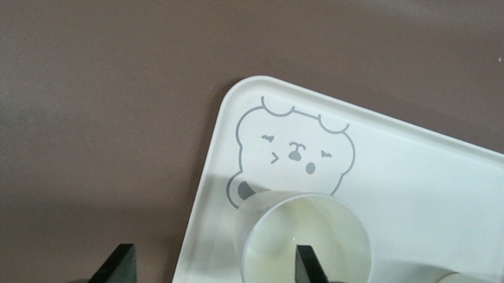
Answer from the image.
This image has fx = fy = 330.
**Question:** Estimate the distance from the fingertips to the tray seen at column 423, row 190. [centimeters] No need to be exact. Digits only.
**Answer:** 21

